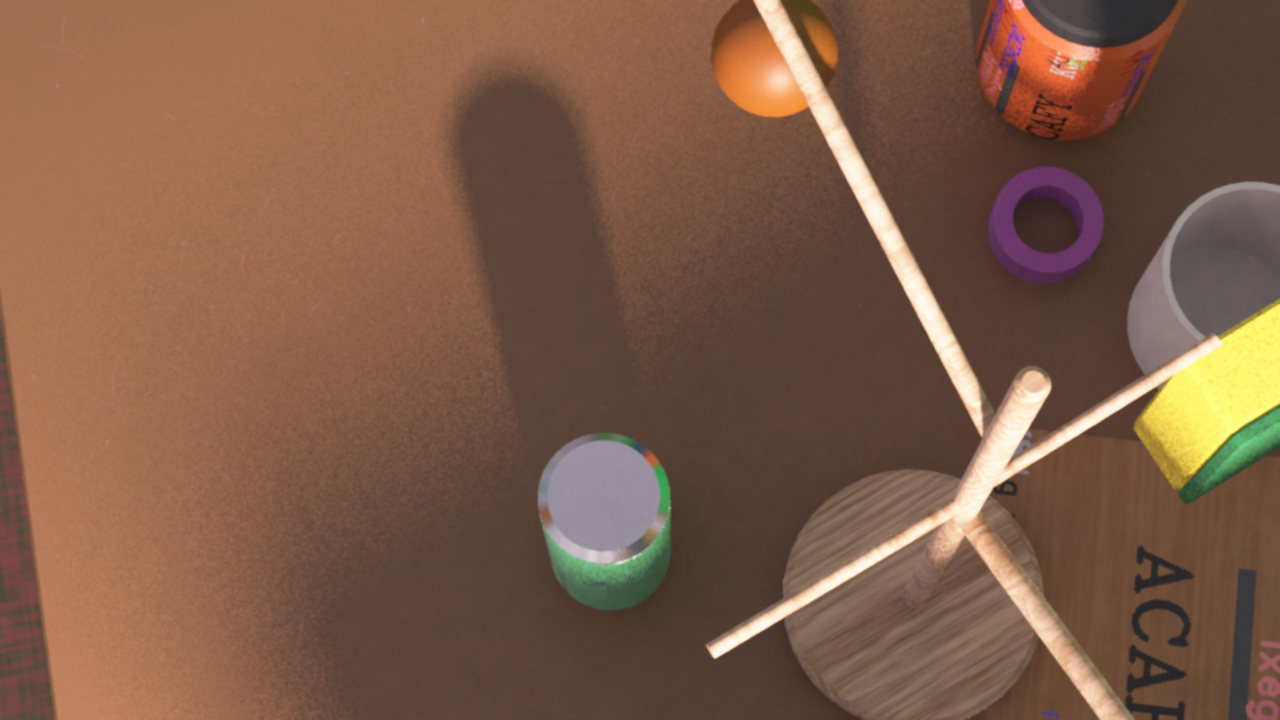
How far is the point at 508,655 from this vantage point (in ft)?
3.98

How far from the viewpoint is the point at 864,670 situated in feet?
3.91

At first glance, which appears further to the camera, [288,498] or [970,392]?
[288,498]

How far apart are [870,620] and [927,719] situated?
0.162 ft

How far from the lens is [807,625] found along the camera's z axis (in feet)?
3.93

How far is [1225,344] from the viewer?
0.97 metres

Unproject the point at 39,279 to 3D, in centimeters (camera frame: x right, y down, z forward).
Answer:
(-27.5, -3.7, 125.5)

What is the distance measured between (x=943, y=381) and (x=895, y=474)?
0.177 ft

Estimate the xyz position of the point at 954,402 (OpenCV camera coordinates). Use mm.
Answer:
(142, 19, 1237)

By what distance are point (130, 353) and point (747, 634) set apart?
0.40 meters

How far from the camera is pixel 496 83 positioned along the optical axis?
1275 millimetres

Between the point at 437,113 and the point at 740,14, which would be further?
the point at 437,113

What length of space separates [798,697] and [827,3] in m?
0.33

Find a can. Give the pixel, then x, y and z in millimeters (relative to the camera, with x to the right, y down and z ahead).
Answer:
(606,520), at (-13, 64, 1090)

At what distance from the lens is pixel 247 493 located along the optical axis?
4.037 ft

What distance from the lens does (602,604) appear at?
1196 mm

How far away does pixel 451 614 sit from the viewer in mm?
1216

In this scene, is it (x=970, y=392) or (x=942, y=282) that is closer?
(x=970, y=392)
